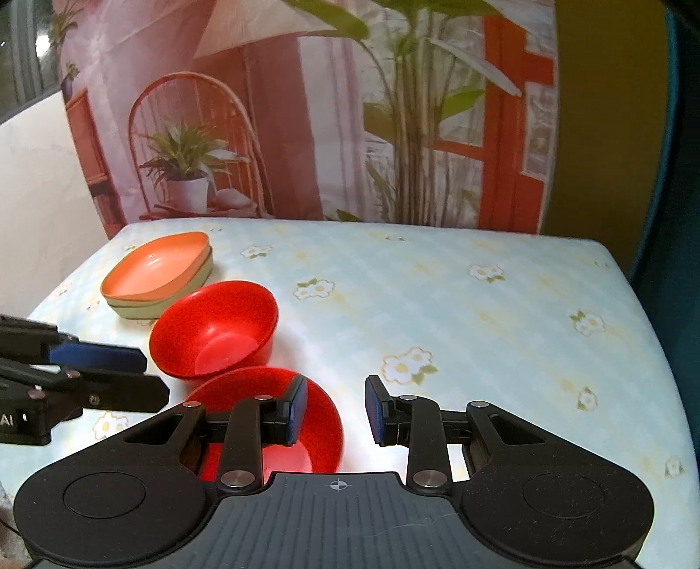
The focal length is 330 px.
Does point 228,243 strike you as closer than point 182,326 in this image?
No

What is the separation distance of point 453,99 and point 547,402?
410 millimetres

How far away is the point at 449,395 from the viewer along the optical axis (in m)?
0.241

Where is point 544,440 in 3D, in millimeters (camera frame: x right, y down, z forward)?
(51, 33, 62)

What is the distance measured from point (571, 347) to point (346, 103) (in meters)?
0.459

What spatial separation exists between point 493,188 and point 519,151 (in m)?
0.076

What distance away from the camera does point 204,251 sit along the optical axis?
1.253ft

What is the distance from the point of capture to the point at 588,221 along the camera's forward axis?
1.345ft

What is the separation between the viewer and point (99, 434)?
233mm

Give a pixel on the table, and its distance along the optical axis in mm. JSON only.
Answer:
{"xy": [481, 306], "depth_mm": 317}

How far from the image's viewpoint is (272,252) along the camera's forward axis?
0.452 metres

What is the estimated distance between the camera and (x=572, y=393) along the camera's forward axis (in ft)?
0.718

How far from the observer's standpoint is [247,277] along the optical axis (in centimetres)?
40.9

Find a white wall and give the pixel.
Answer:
(39, 197)

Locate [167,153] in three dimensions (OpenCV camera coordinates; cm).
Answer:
(-38.8, -35.1, 62.1)

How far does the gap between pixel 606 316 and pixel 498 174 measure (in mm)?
266

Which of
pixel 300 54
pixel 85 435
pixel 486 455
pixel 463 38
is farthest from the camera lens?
pixel 300 54

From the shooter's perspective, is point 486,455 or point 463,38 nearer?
point 486,455

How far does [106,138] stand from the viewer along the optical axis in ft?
2.107
